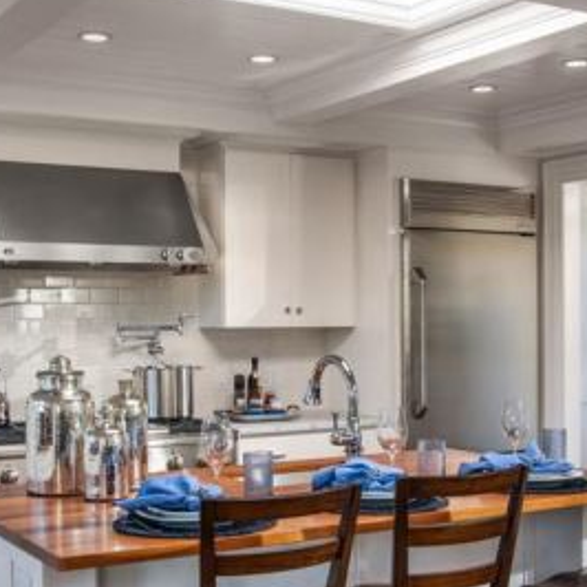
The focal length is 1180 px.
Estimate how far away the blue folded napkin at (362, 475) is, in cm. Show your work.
Edges: (316, 471), (400, 477)
Physical size ≈ 22.9 cm
Size in the image = √((400 - 316)² + (477 - 471)²) = 84 px
Depth = focal length × physical size / size in the image = 1180 × 22.9 / 84 = 321.7 cm
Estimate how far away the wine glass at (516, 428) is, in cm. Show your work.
Edges: (509, 400), (522, 450)
Physical size ≈ 15.5 cm
Size in the image = √((522 - 509)² + (450 - 400)²) = 52 px
Depth = focal length × physical size / size in the image = 1180 × 15.5 / 52 = 351.7 cm
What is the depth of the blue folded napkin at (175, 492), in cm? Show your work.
Edges: (117, 504), (221, 492)
Physical size ≈ 25.1 cm
Size in the image = √((221 - 117)² + (504 - 492)²) = 105 px
Depth = focal length × physical size / size in the image = 1180 × 25.1 / 105 = 282.1 cm
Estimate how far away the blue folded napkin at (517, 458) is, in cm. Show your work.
Edges: (459, 468), (575, 468)
Physical size ≈ 34.1 cm
Size in the image = 575 - 459 = 116 px
Depth = focal length × physical size / size in the image = 1180 × 34.1 / 116 = 346.9 cm
